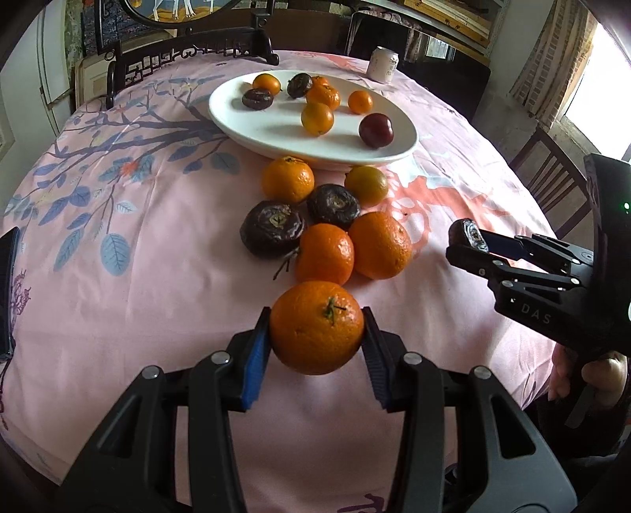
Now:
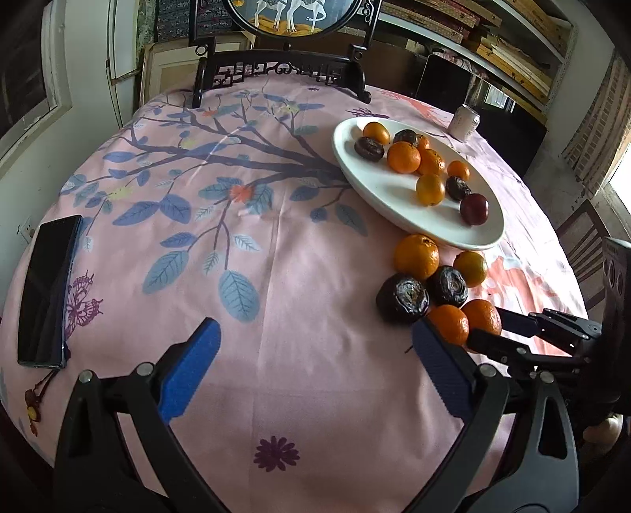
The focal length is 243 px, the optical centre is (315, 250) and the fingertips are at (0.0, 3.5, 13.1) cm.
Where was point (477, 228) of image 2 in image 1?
[383, 149]
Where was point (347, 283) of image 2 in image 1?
[213, 222]
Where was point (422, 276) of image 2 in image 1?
[293, 199]
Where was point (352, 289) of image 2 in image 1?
[218, 227]
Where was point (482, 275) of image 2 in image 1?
[380, 190]
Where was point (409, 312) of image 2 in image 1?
[274, 238]
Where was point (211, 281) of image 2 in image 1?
[96, 246]
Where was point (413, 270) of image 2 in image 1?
[282, 195]
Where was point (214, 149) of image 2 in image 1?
[116, 139]
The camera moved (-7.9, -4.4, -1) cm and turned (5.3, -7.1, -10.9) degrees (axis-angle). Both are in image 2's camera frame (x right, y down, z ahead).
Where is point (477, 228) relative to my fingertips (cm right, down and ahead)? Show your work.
Match in image 1: (383, 149)
Lens distortion: too large to triangulate
Estimated depth ≈ 26.2 cm
Right of the camera ≈ 20.9 cm
Down from the camera ≈ -2.8 cm
Offset = (right, down, depth) − fingertips = (20.9, -2.8, 26.2) − (0.0, 3.5, 13.1) = (20.9, -6.3, 13.1) cm
Between the fingers? no
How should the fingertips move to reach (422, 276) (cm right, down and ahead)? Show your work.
Match in image 1: (293, 199)
Lens distortion: too large to triangulate
Estimated depth ≈ 18.8 cm
Right of the camera ≈ 9.0 cm
Down from the camera ≈ 2.2 cm
Offset = (right, down, depth) − fingertips = (9.0, 2.2, 18.8) − (0.0, 3.5, 13.1) = (9.0, -1.3, 5.7) cm
Between the fingers? no
